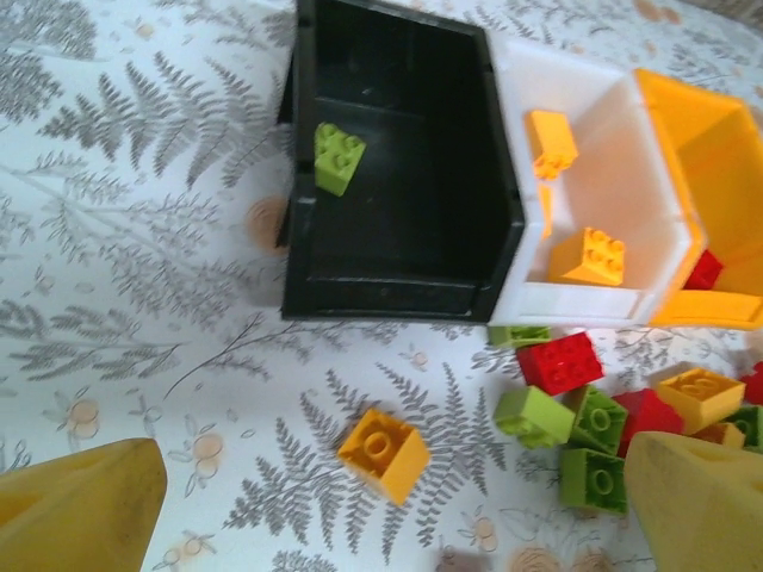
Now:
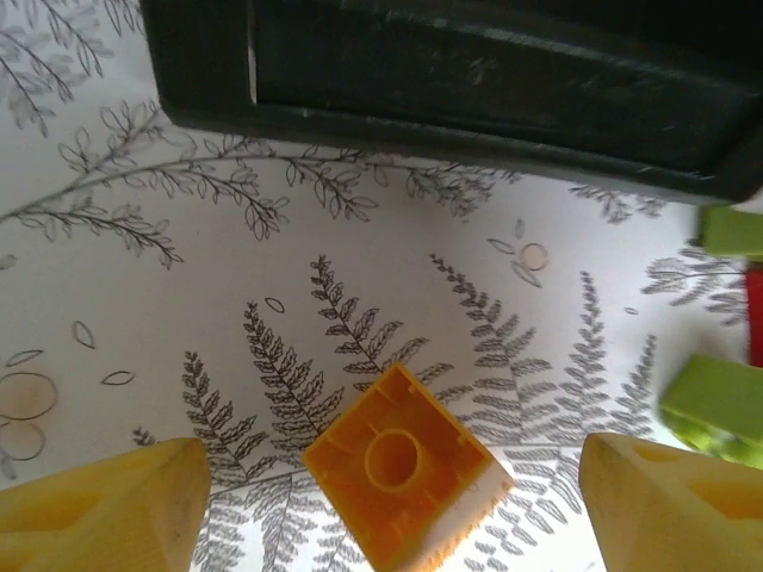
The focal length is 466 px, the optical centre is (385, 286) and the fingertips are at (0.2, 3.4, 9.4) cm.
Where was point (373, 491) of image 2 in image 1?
[369, 458]
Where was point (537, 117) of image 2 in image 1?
[407, 303]
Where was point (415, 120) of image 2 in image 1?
[365, 309]
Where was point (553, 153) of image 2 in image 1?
[415, 314]
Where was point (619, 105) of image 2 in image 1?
[432, 296]
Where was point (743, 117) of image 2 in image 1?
[472, 294]
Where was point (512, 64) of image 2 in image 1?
[395, 288]
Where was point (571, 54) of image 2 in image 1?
[412, 283]
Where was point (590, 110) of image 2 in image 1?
[423, 298]
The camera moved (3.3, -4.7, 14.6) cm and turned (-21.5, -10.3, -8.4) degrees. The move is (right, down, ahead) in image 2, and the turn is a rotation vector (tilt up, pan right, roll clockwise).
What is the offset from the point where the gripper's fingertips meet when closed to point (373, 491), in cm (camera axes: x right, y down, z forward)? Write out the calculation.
In image 1: (369, 458)
Lens distortion: small
Without the rotation = (369, 458) rotated by (21.5, 10.3, 8.4) degrees = (441, 279)
Disparity in y = 279 - 491 = -212 px
Pixels from centre = 279 - 286 = -7 px
Depth = (focal length · move down - pixels from centre · move ahead) / disparity = (466 · (-4.7) - (-7) · 14.6) / (-212) = (-2190.2 - (-102.2)) / (-212) = -2088 / (-212) = 9.8 cm
Right of the camera = (x - centre x) · depth / focal length = (373 - 385) · 9.8 / 466 = -0.3 cm
Down from the camera = (y - centre y) · depth / focal length = (491 - 286) · 9.8 / 466 = 4.3 cm
Offset = (right, down, depth) - fingertips = (-0.3, 4.3, 9.8) - (0.2, 3.4, 9.4) = (-0.5, 0.9, 0.4) cm
Between the fingers? maybe
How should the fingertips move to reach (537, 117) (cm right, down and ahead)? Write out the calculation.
In image 1: (407, 303)
Lens distortion: small
Without the rotation = (407, 303) rotated by (21.5, 10.3, 8.4) degrees = (508, 130)
Disparity in x = 508 - 537 = -29 px
Pixels from centre = 508 - 385 = 123 px
Depth = (focal length · move right - pixels from centre · move ahead) / disparity = (466 · 3.3 - 123 · 14.6) / (-29) = (1537.8 - 1795.8) / (-29) = -258 / (-29) = 8.9 cm
Right of the camera = (x - centre x) · depth / focal length = (537 - 385) · 8.9 / 466 = 2.9 cm
Down from the camera = (y - centre y) · depth / focal length = (117 - 286) · 8.9 / 466 = -3.2 cm
Offset = (right, down, depth) - fingertips = (2.9, -3.2, 8.9) - (0.2, 3.4, 9.4) = (2.7, -6.6, -0.5) cm
Between the fingers? no
